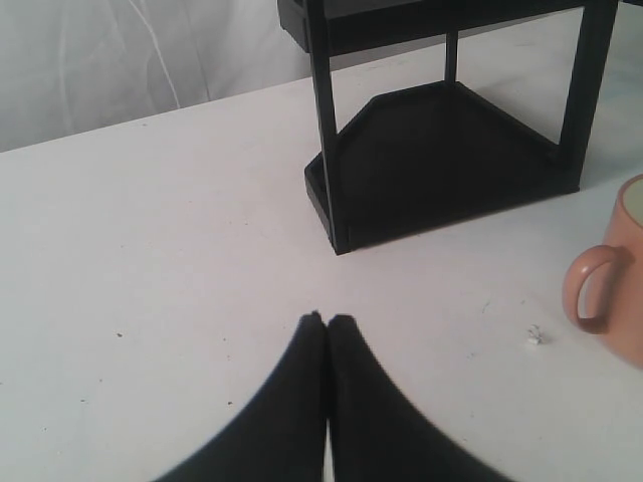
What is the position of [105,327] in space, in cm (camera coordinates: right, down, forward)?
(-16.8, 8.6, 39.1)

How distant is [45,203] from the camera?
566mm

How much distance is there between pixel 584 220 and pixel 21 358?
466 millimetres

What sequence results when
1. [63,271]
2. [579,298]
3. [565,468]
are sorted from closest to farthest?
[565,468], [579,298], [63,271]

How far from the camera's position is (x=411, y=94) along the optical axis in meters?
0.64

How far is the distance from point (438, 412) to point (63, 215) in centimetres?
44.1

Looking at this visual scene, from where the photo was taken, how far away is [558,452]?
0.27 metres

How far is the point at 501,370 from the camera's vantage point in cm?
31.5

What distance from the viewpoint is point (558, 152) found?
46.0 cm

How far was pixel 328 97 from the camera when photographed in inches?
14.52

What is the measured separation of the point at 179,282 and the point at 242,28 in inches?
19.84

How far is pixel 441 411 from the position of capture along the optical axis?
294 mm

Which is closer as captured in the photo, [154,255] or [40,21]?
[154,255]

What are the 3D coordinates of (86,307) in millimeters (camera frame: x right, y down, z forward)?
(-193, 74, 414)

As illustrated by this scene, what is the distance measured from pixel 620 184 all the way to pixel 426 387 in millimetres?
298

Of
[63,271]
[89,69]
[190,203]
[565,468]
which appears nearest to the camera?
[565,468]

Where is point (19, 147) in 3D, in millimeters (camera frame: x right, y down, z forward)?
(-451, -108, 751)

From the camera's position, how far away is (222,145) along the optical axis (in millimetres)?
637

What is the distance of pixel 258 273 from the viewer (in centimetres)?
42.3

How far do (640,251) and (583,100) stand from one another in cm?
18.0

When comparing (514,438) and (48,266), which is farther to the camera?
(48,266)

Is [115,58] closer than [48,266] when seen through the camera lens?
No

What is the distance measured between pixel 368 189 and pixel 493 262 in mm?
135
